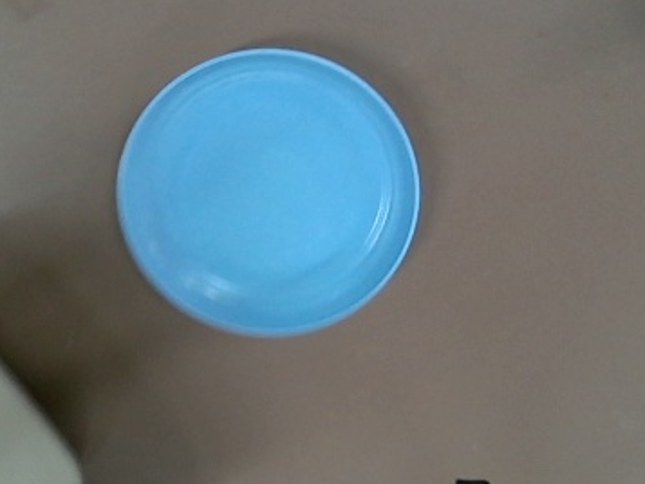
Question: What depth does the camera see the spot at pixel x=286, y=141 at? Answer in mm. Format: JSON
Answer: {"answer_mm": 465}

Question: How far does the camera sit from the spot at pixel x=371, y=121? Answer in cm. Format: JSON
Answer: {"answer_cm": 46.0}

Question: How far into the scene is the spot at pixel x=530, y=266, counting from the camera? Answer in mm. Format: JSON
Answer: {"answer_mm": 521}

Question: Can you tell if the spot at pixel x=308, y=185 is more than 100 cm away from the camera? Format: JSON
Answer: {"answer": false}

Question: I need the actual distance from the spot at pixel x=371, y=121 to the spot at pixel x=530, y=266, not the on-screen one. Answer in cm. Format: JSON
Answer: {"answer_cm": 16.6}

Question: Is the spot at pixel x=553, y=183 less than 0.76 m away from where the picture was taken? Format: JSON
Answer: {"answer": true}

